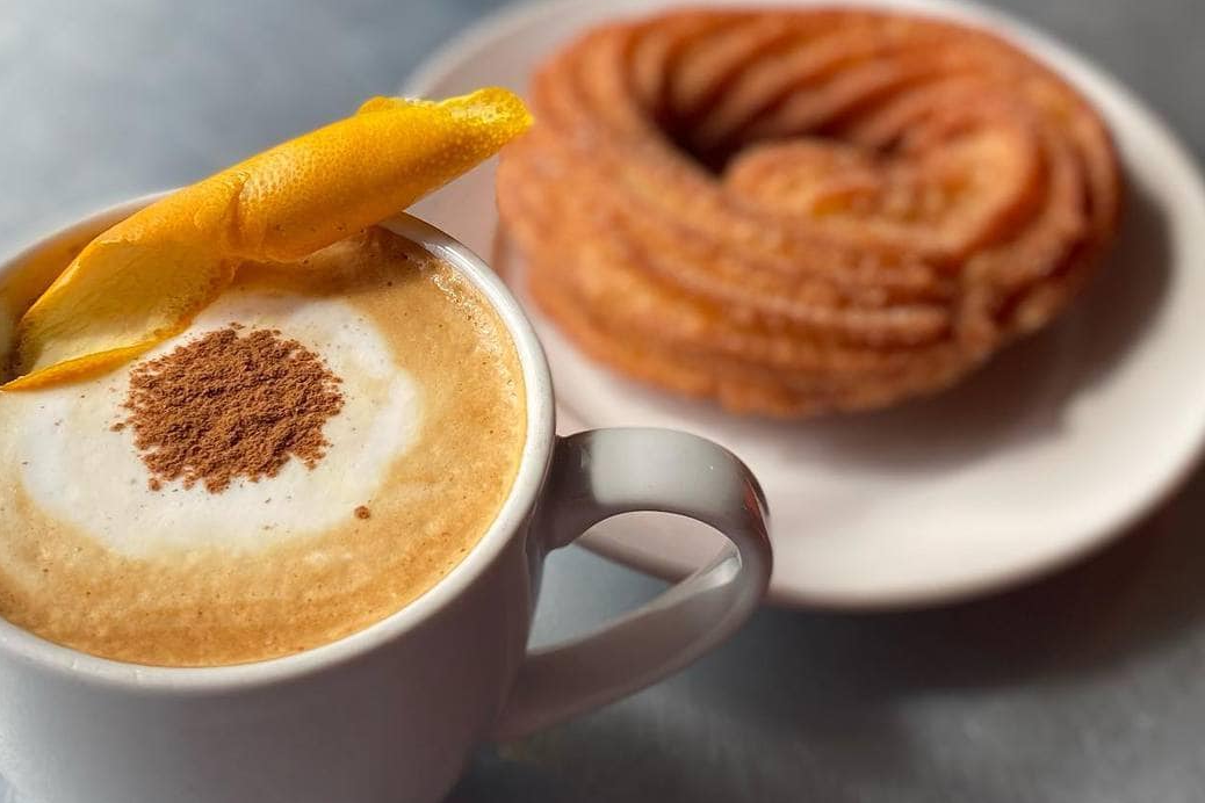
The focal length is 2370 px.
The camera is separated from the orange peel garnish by 32.4 centimeters.
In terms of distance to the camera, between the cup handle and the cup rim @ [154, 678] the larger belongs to the cup handle.
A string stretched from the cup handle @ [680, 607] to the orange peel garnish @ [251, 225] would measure 8.4 centimeters.
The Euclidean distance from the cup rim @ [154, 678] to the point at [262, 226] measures 6.8 centimeters.
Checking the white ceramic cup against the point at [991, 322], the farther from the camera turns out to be the point at [991, 322].
